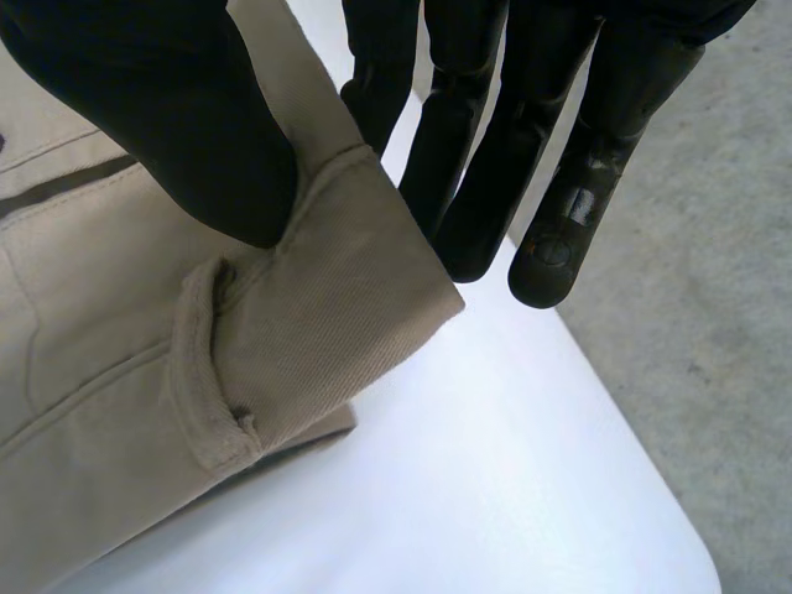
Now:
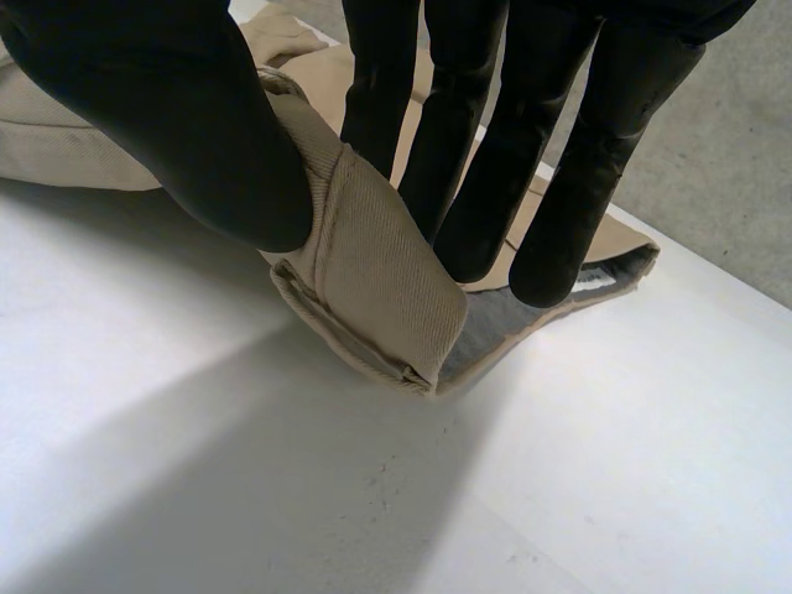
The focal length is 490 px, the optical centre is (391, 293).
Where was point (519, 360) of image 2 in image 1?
[321, 457]
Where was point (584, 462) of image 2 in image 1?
[316, 556]
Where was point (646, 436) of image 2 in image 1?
[387, 547]
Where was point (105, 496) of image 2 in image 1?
out of view
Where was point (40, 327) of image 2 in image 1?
out of view
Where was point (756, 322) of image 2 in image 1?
[596, 463]
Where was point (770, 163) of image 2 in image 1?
[684, 334]
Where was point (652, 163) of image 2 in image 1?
[596, 287]
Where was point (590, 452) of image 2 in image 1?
[327, 549]
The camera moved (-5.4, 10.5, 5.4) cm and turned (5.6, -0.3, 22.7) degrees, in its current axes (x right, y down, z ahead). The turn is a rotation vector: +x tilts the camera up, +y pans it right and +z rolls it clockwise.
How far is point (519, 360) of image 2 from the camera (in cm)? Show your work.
Match in image 1: (321, 457)
Lens distortion: small
Without the rotation = (321, 457) rotated by (-5.6, 0.3, -22.7) degrees = (402, 526)
Shift in y = 526 − 360 = 166 px
Pixels from centre = 526 − 293 = 233 px
Depth = (focal length × move down − pixels from centre × move ahead) ÷ shift = (490 × 10.5 − 233 × 5.4) ÷ 166 = (5145 − 1258.2) ÷ 166 = 3886.8 ÷ 166 = 23.4 cm
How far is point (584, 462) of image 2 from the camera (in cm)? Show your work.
Match in image 1: (316, 556)
Lens distortion: small
Without the rotation = (316, 556) rotated by (-5.6, 0.3, -22.7) degrees = (438, 629)
Shift in y = 629 − 462 = 167 px
Pixels from centre = 629 − 293 = 336 px
Depth = (focal length × move down − pixels from centre × move ahead) ÷ shift = (490 × 10.5 − 336 × 5.4) ÷ 167 = (5145 − 1814.4) ÷ 167 = 3330.6 ÷ 167 = 19.9 cm
